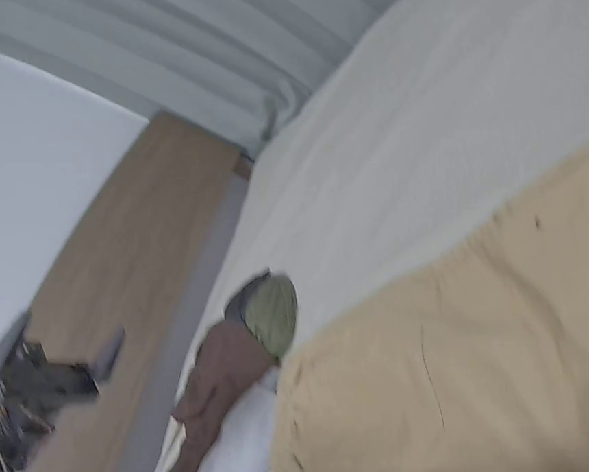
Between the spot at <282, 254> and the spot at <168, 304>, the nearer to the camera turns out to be the spot at <282, 254>.
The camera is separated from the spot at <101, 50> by 120.8 cm.
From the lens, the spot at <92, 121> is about 130.8 cm away.
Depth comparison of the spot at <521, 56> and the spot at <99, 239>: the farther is the spot at <99, 239>.
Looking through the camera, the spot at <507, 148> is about 32.5 cm away.
